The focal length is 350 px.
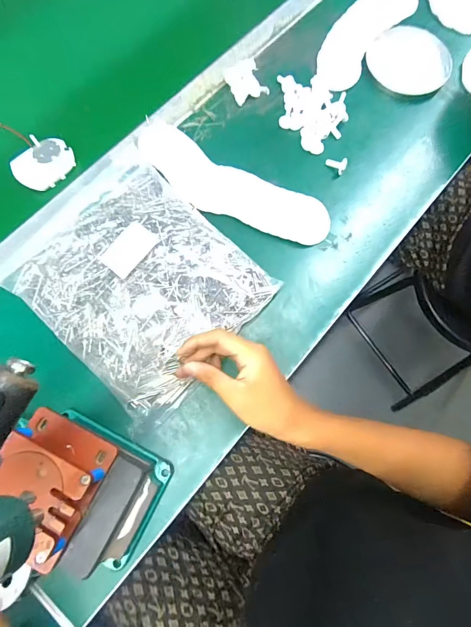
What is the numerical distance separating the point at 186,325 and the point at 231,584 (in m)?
0.405

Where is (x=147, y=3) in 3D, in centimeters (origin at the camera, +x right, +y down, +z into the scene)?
(-14.7, -51.9, 59.4)

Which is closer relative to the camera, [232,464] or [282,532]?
[282,532]

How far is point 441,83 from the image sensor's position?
0.539 meters

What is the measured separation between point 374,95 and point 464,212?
0.972 ft

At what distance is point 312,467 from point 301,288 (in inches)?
11.80

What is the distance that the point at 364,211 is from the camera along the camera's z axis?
486 millimetres

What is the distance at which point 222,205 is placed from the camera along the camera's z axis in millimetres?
467

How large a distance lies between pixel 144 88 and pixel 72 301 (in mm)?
439

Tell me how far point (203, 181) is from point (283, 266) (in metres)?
0.157

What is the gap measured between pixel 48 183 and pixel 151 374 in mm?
300

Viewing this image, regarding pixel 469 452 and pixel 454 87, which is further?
pixel 454 87

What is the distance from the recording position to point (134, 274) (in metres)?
0.400

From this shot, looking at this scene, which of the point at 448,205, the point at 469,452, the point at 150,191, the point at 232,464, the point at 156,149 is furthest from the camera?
the point at 448,205

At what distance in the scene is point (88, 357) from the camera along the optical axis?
0.404m

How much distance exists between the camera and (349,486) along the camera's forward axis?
49.6cm

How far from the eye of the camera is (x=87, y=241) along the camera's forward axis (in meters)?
0.412

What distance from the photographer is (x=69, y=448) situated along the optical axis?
12.91 inches

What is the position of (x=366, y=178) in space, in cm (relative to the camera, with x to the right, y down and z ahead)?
(18.4, -19.0, 49.9)

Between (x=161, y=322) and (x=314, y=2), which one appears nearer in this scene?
(x=161, y=322)

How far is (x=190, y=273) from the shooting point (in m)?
0.408

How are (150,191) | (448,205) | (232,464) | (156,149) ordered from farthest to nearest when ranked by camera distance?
(448,205) → (232,464) → (156,149) → (150,191)

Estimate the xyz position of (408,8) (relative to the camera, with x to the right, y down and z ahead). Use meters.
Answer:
(0.273, -0.481, 0.559)
